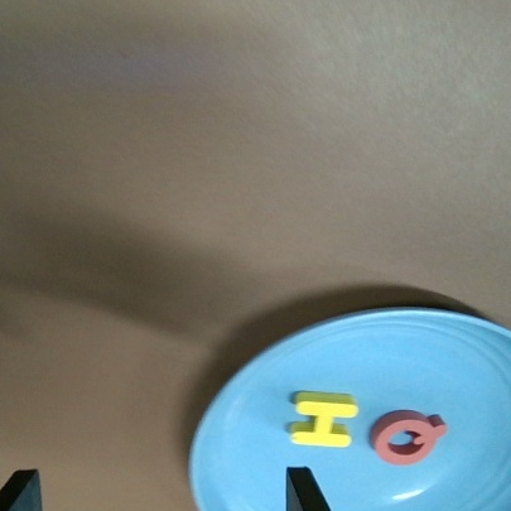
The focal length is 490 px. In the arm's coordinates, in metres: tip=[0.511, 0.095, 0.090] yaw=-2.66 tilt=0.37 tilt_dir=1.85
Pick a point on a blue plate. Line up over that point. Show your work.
Blue plate: pixel (496, 401)
Where the gripper would land: (186, 335)
Gap right in the picture ≈ 0.161 m
Gap up in the picture ≈ -0.033 m
Picture right, in the arm's axes = (cos(yaw), sin(yaw)) = (cos(-2.66), sin(-2.66)) = (-0.886, -0.463)
Picture up, in the arm's axes = (-sin(yaw), cos(yaw)) = (0.463, -0.886)
Move = gap right · picture right + gap up · picture up = 0.161 · (-0.886, -0.463) + (-0.033) · (0.463, -0.886) = (-0.158, -0.045) m
Goal = tip + move = (0.511, 0.095) + (-0.158, -0.045) = (0.353, 0.050) m
Length of the move = √((-0.158)² + (-0.045)²) = 0.164 m
Lined up to begin with (within 0.02 m)? 0.164 ≥ 0.02, so no
